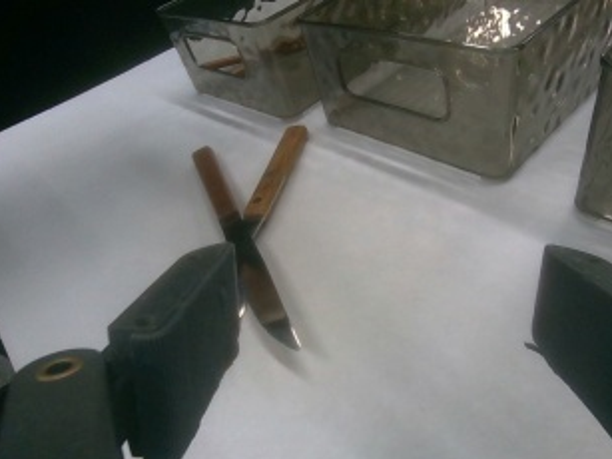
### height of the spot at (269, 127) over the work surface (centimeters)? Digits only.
0.0

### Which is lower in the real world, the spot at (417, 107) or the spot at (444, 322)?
spot at (444, 322)

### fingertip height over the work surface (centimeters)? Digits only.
8.2

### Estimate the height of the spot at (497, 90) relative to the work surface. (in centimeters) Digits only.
5.6

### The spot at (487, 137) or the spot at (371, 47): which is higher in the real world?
spot at (371, 47)

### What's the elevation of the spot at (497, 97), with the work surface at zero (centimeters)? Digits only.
5.3

